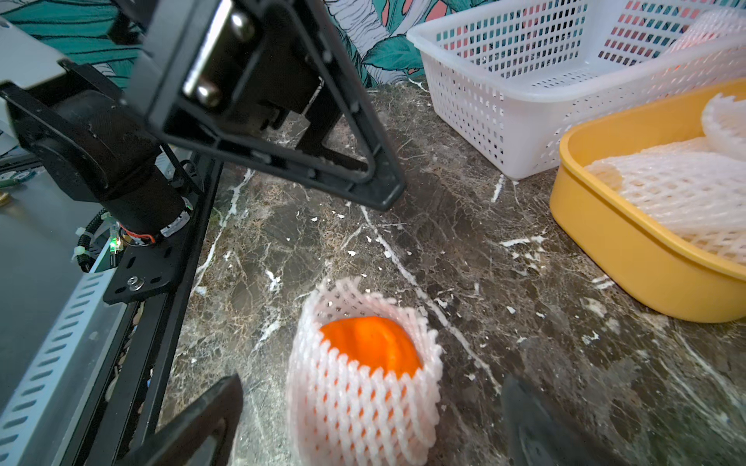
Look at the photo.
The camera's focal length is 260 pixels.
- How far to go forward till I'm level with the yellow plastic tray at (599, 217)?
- About 11.5 cm.
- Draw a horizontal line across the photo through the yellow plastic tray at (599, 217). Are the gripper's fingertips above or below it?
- Below.
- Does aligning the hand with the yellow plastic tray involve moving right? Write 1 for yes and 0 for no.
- 1
